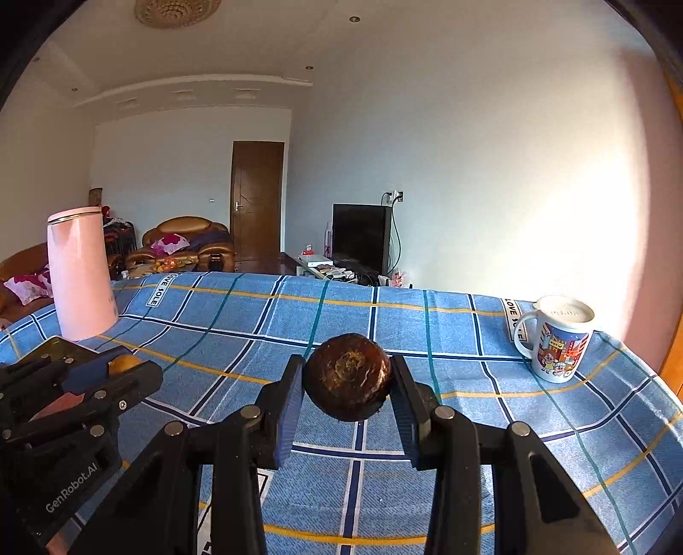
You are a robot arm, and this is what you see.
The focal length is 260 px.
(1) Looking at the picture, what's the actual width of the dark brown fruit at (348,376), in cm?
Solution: 3.7 cm
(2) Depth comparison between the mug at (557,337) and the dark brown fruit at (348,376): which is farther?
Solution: the mug
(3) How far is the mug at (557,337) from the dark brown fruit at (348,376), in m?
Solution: 0.293 m
